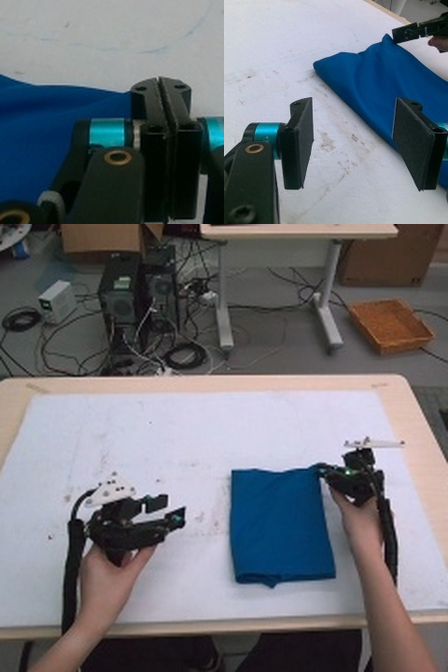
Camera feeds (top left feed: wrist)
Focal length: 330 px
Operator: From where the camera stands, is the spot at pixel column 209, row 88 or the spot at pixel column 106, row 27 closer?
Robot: the spot at pixel column 209, row 88
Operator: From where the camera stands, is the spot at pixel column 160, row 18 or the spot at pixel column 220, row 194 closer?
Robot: the spot at pixel column 220, row 194
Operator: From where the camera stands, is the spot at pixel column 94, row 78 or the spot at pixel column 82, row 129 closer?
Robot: the spot at pixel column 82, row 129
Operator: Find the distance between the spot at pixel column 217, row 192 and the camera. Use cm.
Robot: about 7.0 cm
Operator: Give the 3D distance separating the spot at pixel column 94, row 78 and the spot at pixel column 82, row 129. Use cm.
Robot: about 7.4 cm
